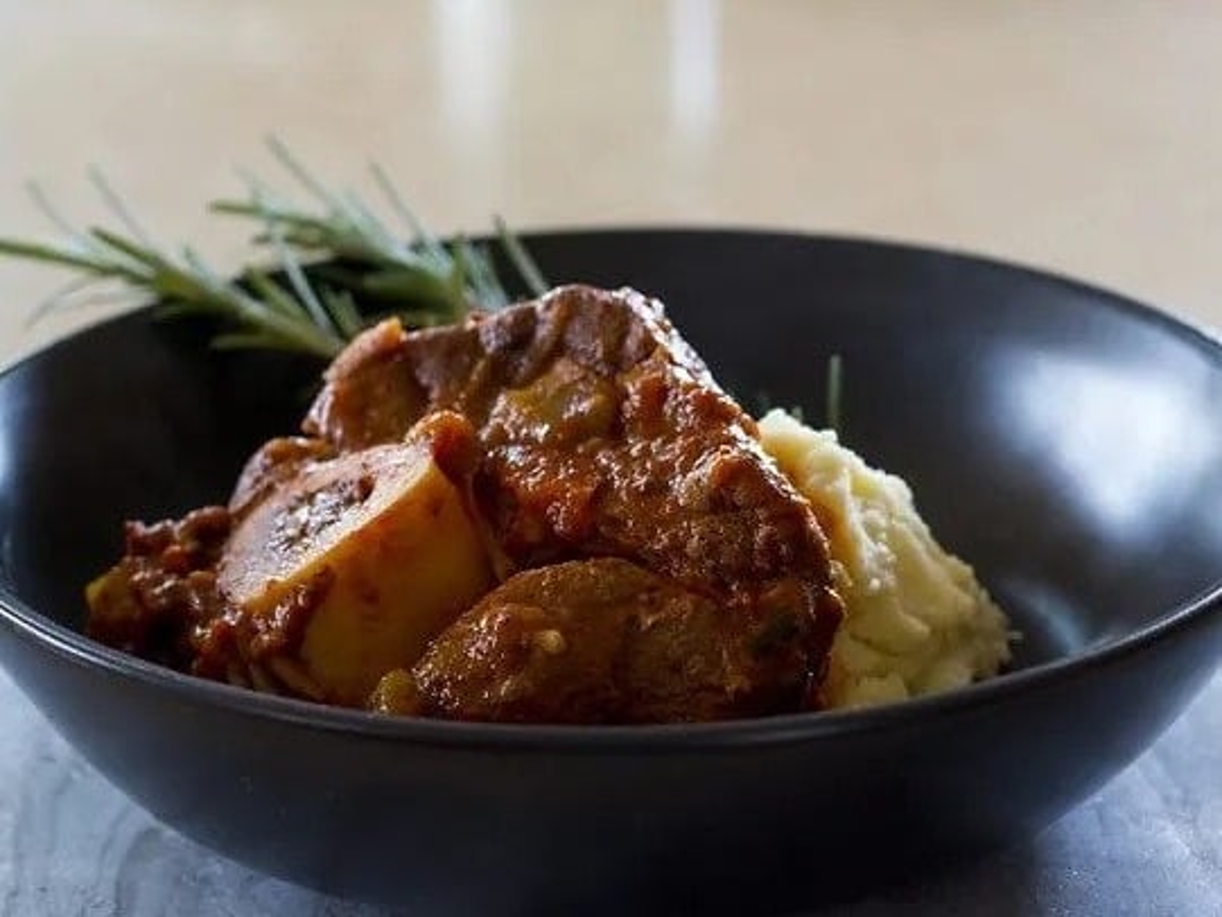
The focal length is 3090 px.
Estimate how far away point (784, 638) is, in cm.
46.4
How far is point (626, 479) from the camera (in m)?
0.483
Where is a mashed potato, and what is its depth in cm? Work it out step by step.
Location: (888, 579)
Opposite edges: (782, 412), (949, 687)
Size in pixels = sqrt((949 - 782)^2 + (687 - 412)^2) = 322 px
Physical size ≈ 5.4 cm
Distance from the camera = focal length * physical size / size in pixels = 3090 * 5.4 / 322 = 51.8 cm
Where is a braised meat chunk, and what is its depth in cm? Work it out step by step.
Location: (502, 538)
Opposite edges: (95, 586), (814, 518)
Size in pixels = sqrt((814 - 95)^2 + (586 - 518)^2) = 722 px
Physical size ≈ 11.3 cm
Distance from the camera = focal length * physical size / size in pixels = 3090 * 11.3 / 722 = 48.4 cm
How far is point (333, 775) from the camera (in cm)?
42.5
